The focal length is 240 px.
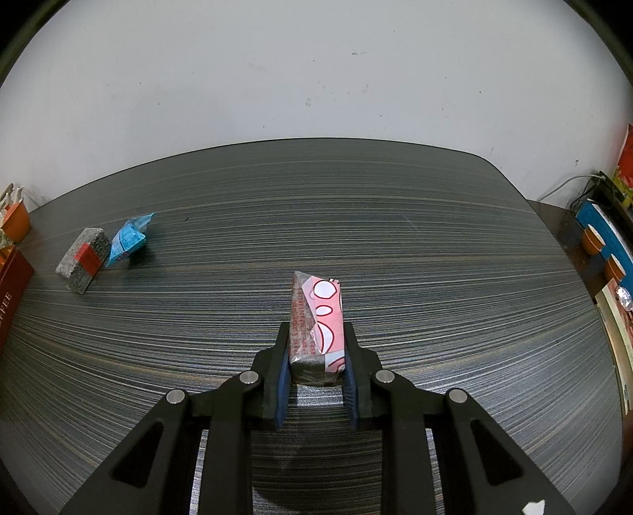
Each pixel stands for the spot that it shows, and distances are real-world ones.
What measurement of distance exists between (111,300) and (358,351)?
7.12 inches

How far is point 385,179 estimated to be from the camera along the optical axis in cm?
23.9

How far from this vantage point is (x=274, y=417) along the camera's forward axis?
64 mm

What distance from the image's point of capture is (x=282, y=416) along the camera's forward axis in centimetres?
7.3

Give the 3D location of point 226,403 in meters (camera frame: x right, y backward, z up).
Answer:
(-0.027, -0.063, -0.042)

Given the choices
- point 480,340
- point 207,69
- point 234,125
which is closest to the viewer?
point 480,340

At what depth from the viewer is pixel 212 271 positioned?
0.16m

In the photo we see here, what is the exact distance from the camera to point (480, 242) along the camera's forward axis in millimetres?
179

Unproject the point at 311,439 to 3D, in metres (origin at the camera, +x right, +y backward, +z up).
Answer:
(-0.001, -0.094, -0.080)

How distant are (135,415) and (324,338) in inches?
4.68

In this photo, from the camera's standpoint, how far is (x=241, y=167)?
0.26 meters

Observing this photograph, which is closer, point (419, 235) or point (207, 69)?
point (419, 235)

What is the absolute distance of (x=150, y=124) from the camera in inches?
10.15

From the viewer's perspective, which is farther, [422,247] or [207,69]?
[207,69]

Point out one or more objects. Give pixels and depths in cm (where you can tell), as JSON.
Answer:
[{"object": "blue wrapped snack", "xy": [129, 240], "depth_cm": 14.8}, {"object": "red label", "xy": [84, 260]}, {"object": "dark striped table", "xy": [435, 277], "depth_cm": 15.5}]

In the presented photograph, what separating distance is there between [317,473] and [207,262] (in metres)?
0.15

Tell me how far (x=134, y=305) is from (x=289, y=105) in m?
0.29

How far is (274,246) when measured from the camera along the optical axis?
0.17 meters
